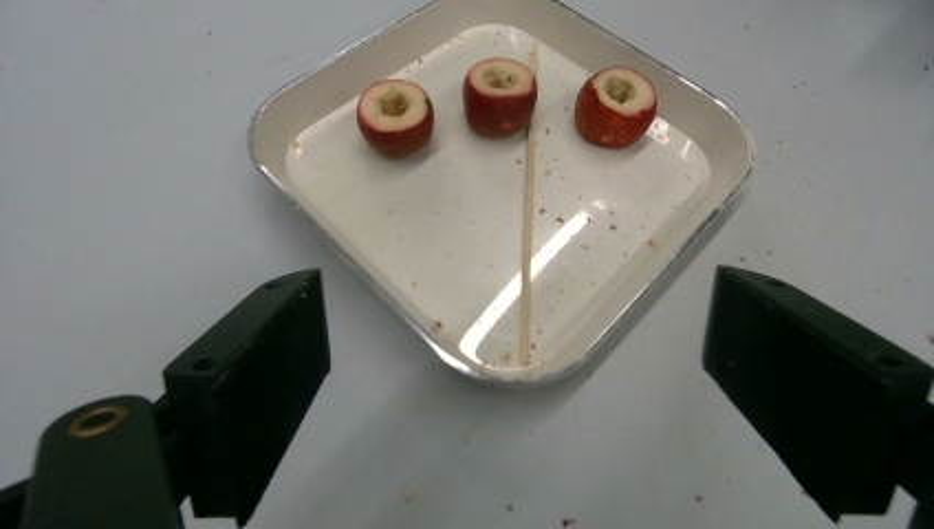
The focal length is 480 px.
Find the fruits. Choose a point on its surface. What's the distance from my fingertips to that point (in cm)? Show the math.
Where the fingertips would meet: pixel (508, 296), depth ~ 11.4 cm
Fruits: pixel (498, 95), depth ~ 17.8 cm
Forward = object depth - fingertip depth = 17.8 - 11.4 = 6.4 cm
Right of the fingertips ~ 0.2 cm
Down from the fingertips ~ -7.0 cm
Total distance = sqrt(forward**2 + right**2 + down**2) = sqrt(6.4**2 + 0.2**2 + (-7.0)**2) = 9.5 cm
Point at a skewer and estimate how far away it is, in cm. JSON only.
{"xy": [527, 210], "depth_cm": 17.9}
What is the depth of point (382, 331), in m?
0.159
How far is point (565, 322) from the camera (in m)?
0.159
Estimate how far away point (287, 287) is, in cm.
8.6
